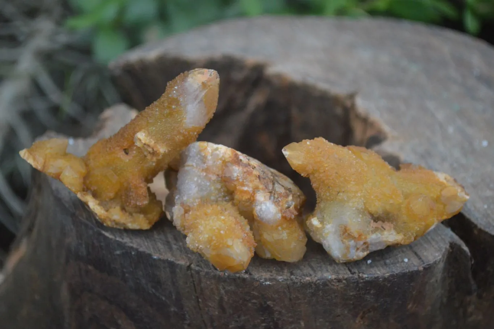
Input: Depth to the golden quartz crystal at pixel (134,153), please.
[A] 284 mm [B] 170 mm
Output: A
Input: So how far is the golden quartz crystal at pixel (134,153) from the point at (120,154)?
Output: 5 mm
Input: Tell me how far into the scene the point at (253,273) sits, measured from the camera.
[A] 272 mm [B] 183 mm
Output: A
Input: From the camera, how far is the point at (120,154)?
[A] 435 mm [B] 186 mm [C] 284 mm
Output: C
